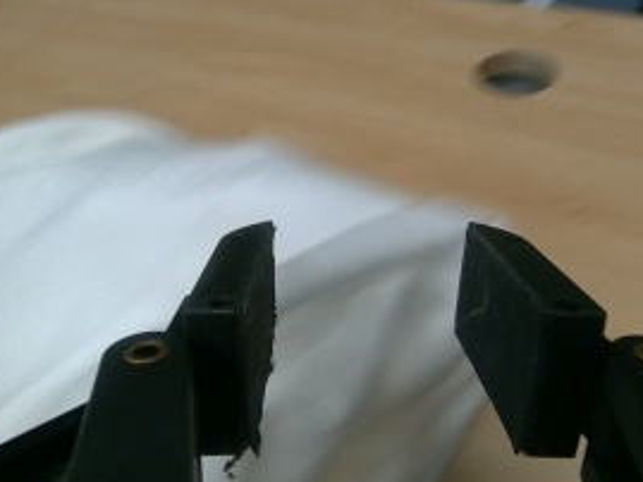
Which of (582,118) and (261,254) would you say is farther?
(582,118)

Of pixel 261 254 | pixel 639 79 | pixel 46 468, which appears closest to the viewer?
pixel 46 468

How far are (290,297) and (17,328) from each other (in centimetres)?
14.3

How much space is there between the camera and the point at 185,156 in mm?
327

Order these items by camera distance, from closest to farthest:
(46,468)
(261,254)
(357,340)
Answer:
(46,468) → (261,254) → (357,340)

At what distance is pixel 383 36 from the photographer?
384 millimetres

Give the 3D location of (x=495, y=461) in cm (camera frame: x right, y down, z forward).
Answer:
(6.4, 8.1, 19.0)

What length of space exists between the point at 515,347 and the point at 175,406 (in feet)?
0.17

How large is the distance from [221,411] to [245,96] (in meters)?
0.31

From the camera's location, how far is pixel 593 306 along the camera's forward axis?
0.245 ft

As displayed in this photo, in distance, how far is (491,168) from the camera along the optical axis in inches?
11.32

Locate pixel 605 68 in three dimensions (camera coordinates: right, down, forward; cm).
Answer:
(17.9, -10.9, 32.7)

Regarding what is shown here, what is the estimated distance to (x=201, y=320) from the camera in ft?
0.24

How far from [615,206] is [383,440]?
0.546 feet

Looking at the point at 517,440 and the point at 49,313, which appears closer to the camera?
the point at 517,440

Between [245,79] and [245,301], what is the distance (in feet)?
1.06

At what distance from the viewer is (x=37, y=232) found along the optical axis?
302mm

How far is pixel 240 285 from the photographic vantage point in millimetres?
81

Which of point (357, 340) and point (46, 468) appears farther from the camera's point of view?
point (357, 340)

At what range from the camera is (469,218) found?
10.50 inches

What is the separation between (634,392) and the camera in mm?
63

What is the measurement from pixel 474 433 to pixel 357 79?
9.63 inches

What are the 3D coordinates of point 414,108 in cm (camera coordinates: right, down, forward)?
(5.9, -8.3, 32.8)
